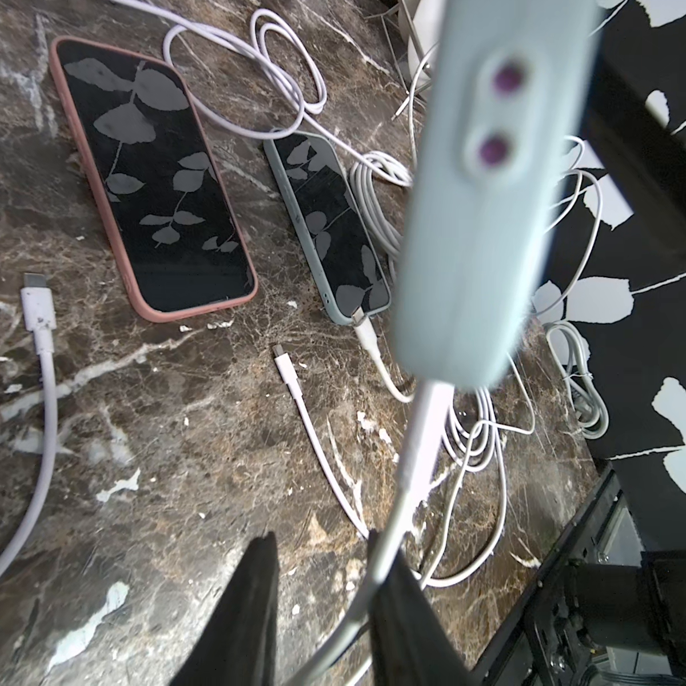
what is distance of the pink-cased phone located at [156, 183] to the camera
21.0 centimetres
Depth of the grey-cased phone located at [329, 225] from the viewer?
29.8 centimetres
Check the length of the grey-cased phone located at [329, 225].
14.6 centimetres
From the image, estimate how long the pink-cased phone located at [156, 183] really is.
15.9 centimetres
